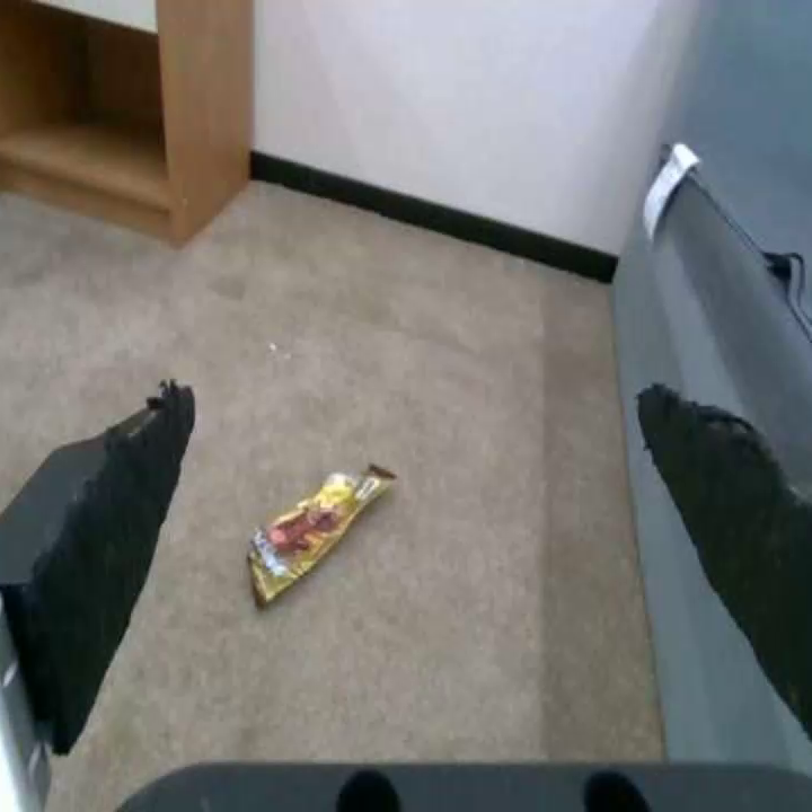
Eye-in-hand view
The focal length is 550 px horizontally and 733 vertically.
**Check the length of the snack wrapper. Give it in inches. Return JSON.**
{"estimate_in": 7.6}

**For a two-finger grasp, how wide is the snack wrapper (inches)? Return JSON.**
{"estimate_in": 2.4}

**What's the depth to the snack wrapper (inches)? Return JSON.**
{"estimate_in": 24.5}

